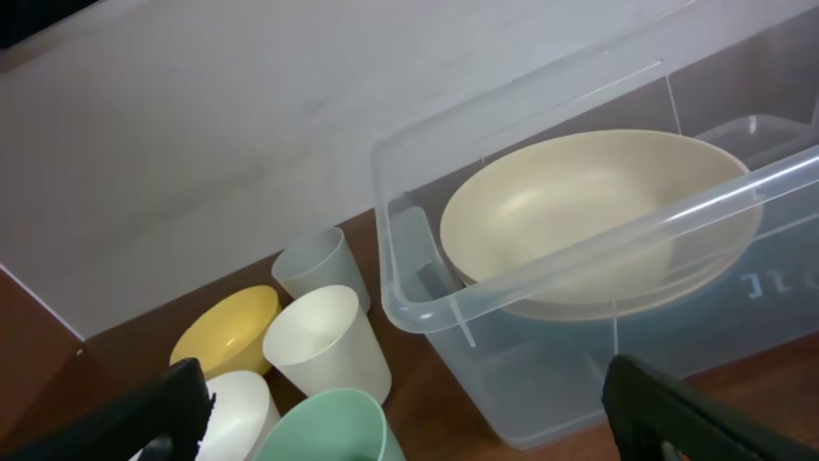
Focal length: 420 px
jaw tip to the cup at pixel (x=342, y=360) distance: 18.7 cm
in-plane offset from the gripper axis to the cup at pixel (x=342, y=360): Left by 4.4 cm, down by 12.2 cm
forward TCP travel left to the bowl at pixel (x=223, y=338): 28.4 cm
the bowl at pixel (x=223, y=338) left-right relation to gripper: Left
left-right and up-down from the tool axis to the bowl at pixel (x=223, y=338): Left by 20.6 cm, down by 23.2 cm
